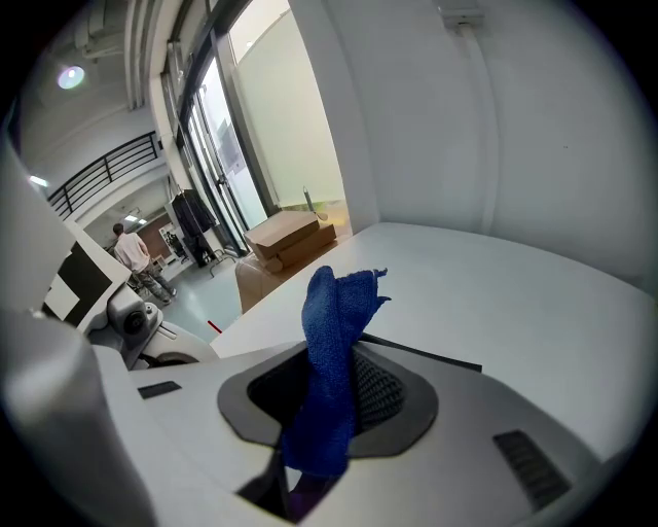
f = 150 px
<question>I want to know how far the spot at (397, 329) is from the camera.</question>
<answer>15.2 cm</answer>
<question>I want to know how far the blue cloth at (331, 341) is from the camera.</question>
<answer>8.7 cm</answer>
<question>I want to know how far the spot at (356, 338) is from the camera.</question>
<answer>9.7 cm</answer>
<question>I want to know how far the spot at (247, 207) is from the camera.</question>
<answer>151.3 cm</answer>
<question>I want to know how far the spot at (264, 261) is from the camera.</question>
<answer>40.5 cm</answer>
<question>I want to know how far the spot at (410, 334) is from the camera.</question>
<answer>14.3 cm</answer>
